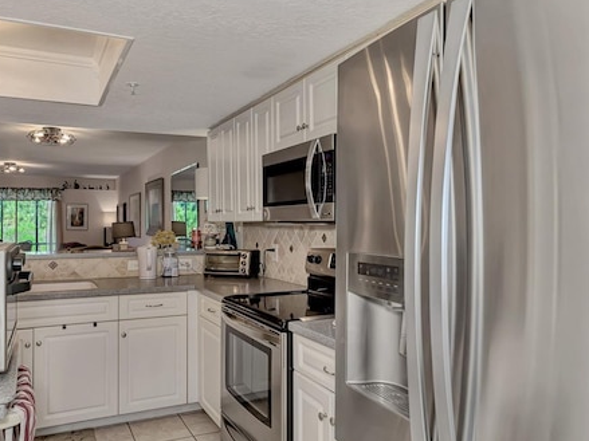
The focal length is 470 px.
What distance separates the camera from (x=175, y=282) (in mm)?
3347

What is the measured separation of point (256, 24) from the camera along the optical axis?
6.40ft

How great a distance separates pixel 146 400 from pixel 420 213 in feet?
8.79

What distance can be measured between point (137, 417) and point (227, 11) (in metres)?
2.64

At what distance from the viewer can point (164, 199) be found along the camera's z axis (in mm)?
6030

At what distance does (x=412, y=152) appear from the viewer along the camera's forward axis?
1083 mm

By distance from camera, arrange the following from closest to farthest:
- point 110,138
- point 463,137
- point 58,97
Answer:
point 463,137, point 58,97, point 110,138

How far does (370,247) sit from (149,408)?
8.09ft

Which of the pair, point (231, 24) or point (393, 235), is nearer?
point (393, 235)

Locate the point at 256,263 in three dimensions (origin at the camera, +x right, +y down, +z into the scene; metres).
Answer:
(-0.29, 0.33, 3.61)

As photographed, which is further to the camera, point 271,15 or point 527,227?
point 271,15

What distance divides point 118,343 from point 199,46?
6.39 ft

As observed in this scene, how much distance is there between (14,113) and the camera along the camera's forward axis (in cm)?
316

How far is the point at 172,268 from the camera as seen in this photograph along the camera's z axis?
3602 millimetres

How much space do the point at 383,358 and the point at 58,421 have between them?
238cm

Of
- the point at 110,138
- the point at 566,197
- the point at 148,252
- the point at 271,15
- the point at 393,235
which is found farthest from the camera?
the point at 110,138

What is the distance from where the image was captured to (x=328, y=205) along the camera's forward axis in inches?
87.4

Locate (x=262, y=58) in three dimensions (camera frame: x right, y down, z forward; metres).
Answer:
(-0.16, -0.80, 2.34)

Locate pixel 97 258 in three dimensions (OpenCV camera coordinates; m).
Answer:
(-1.52, 0.29, 3.52)

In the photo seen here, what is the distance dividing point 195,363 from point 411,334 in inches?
97.5

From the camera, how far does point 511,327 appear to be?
2.85ft

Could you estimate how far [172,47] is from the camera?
2.16 metres

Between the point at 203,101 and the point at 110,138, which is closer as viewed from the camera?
the point at 203,101
